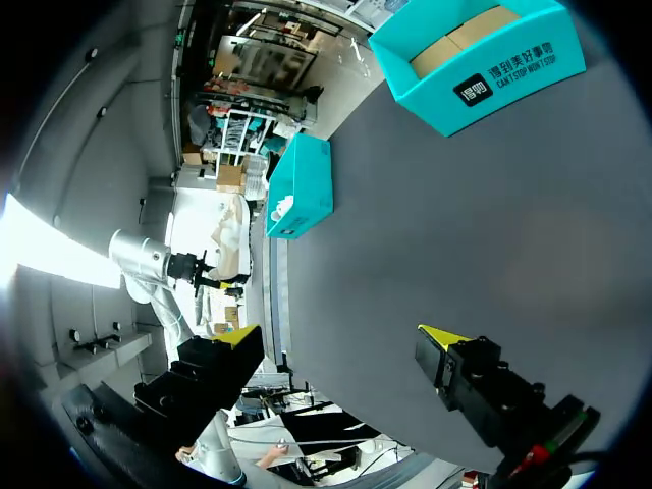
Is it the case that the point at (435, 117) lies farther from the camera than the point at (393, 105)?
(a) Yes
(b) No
(b)
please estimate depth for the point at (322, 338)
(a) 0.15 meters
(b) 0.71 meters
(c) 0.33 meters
(b)
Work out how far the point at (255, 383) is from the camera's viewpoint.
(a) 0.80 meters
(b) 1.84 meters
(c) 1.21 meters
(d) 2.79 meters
(b)
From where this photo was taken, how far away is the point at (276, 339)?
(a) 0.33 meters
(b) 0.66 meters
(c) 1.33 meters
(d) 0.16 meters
(c)
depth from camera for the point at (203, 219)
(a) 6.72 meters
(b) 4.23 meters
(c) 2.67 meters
(b)
